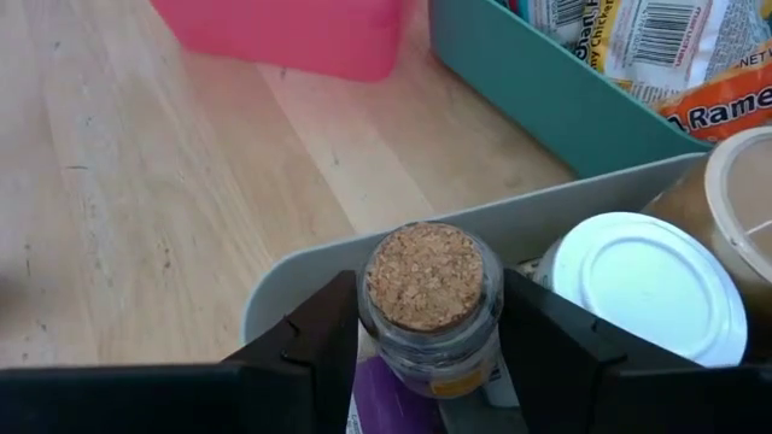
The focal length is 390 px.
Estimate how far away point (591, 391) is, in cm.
6.2
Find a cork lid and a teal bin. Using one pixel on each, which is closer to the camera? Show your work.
Cork lid: at (425, 270), depth: about 9.3 cm
Teal bin: at (594, 125), depth: about 20.4 cm
Compare the depths: 9.3 < 20.4
Closer to the camera: cork lid
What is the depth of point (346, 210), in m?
0.219
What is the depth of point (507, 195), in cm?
22.5
